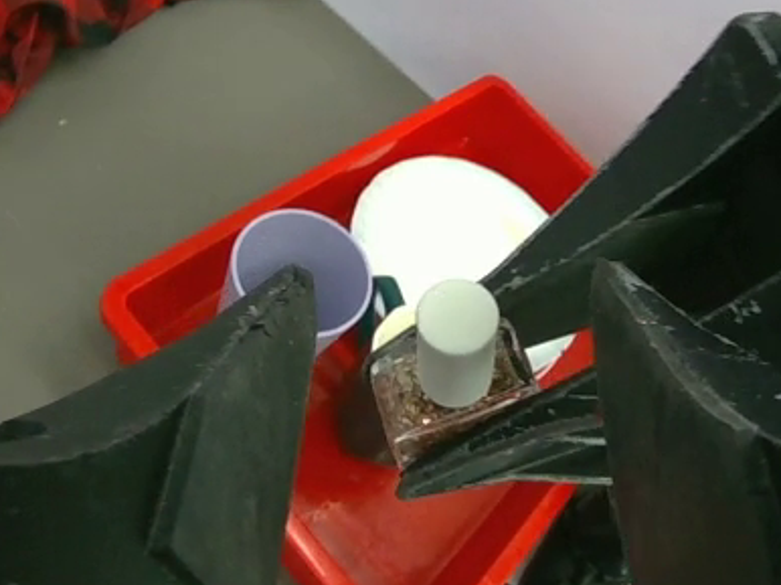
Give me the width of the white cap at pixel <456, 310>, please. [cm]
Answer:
1.4 cm
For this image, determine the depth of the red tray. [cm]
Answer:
51.8 cm
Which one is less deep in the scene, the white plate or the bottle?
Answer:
the bottle
